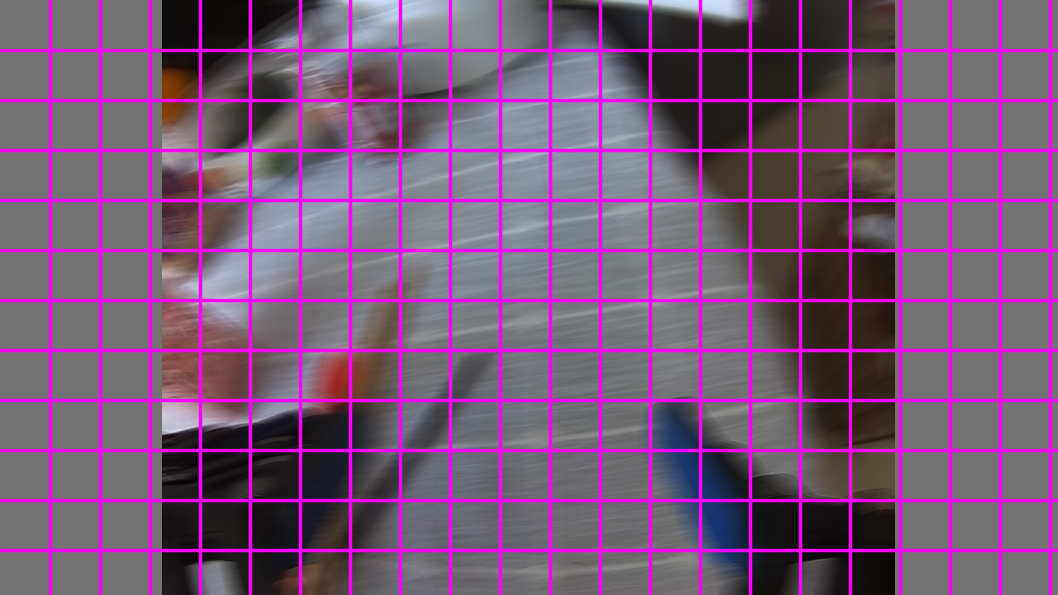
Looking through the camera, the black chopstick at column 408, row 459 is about 20 cm away.
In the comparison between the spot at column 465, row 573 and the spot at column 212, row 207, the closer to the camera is the spot at column 465, row 573.
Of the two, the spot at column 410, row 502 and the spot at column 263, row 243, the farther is the spot at column 263, row 243.
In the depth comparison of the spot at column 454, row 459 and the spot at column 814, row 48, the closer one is the spot at column 454, row 459.
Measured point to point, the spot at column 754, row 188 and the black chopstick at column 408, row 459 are 68 cm apart.
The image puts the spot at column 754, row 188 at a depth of 60 cm.
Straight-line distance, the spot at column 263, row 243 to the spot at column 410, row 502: 29 cm.
